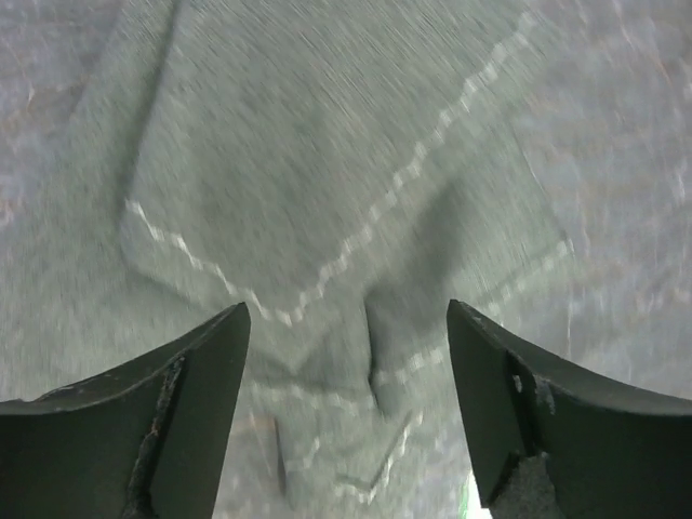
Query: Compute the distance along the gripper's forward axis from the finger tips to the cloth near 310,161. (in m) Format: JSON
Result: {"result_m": 0.112}
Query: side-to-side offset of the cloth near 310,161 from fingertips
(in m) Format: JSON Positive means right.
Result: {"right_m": -0.021}
